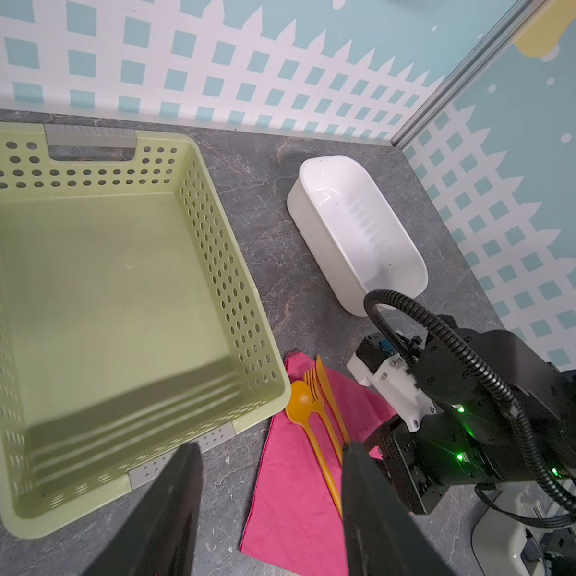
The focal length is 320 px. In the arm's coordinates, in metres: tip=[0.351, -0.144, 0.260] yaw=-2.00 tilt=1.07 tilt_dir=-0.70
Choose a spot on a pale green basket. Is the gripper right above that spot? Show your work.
Pale green basket: at (127, 354)
Spot straight below the gripper: (143, 480)
Offset right in the picture ≈ -0.034 m
Offset up in the picture ≈ 0.101 m
Picture right, in the arm's axes = (cos(yaw), sin(yaw)) = (cos(-2.00), sin(-2.00)) = (-0.416, -0.909)
Picture up, in the arm's axes = (-sin(yaw), cos(yaw)) = (0.909, -0.416)
Move = offset right × picture right + offset up × picture up = -0.034 × (-0.416, -0.909) + 0.101 × (0.909, -0.416) = (0.106, -0.011) m
Target = tip + move = (0.351, -0.144) + (0.106, -0.011) = (0.457, -0.155) m
Length of the move = √(0.106² + (-0.011)²) = 0.107 m
Lined up (within 0.02 m)? 0.107 ≥ 0.02, so no
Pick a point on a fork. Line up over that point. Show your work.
Fork: at (310, 377)
Spot straight below the gripper: (143, 480)
Offset right in the picture ≈ 0.175 m
Offset up in the picture ≈ 0.103 m
Picture right, in the arm's axes = (cos(yaw), sin(yaw)) = (cos(-2.00), sin(-2.00)) = (-0.416, -0.909)
Picture up, in the arm's axes = (-sin(yaw), cos(yaw)) = (0.909, -0.416)
Move = offset right × picture right + offset up × picture up = 0.175 × (-0.416, -0.909) + 0.103 × (0.909, -0.416) = (0.021, -0.202) m
Target = tip + move = (0.351, -0.144) + (0.021, -0.202) = (0.372, -0.346) m
Length of the move = √(0.021² + (-0.202)²) = 0.203 m
Already lined up (within 0.02 m)? 0.203 ≥ 0.02, so no
